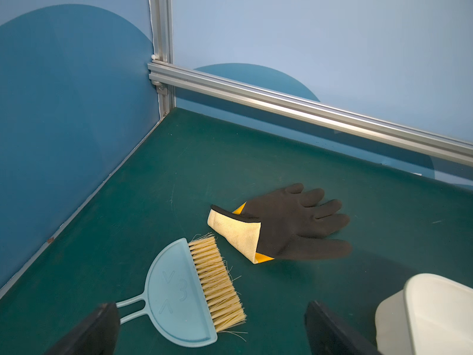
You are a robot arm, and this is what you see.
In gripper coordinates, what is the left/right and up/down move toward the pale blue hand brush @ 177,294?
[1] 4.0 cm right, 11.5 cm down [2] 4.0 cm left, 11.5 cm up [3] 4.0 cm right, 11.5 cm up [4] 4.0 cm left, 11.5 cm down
4
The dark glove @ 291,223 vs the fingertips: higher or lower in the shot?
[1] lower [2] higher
2
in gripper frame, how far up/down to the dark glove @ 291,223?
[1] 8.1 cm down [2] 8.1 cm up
1
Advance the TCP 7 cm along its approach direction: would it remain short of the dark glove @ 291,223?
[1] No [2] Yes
2
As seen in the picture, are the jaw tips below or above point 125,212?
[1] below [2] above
1
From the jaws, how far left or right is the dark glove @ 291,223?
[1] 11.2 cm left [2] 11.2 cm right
2
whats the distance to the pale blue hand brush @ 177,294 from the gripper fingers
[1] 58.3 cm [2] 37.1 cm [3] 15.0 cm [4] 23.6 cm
3
